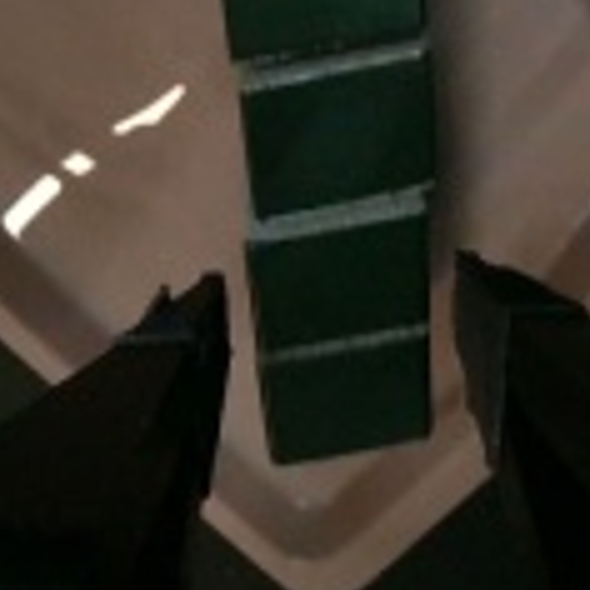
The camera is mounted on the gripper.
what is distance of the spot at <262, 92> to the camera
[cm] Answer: 15.9
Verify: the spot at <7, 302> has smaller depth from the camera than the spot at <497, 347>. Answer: No.
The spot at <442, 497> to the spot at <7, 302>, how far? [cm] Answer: 12.5
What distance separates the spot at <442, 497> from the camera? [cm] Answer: 22.5
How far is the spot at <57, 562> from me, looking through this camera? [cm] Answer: 7.3
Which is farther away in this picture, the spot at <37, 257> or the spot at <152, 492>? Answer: spot at <37, 257>
